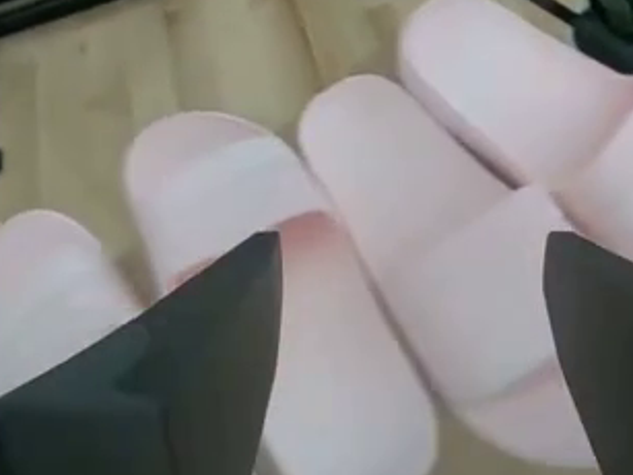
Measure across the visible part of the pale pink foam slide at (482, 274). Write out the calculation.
Real span ≈ 23.4 cm
Edge pixels: (372, 76), (588, 464)
Span in the image = sqrt((588 - 372)^2 + (464 - 76)^2) = 444 px
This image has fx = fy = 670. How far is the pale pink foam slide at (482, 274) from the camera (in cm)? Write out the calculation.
Depth = focal length * real span / span in the image = 670 * 23.4 / 444 = 35.3 cm
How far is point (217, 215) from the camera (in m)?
0.349
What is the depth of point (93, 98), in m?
0.673
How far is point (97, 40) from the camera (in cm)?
71.4
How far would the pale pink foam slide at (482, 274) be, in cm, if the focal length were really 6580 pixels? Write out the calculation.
Depth = focal length * real span / span in the image = 6580 * 23.4 / 444 = 346.8 cm
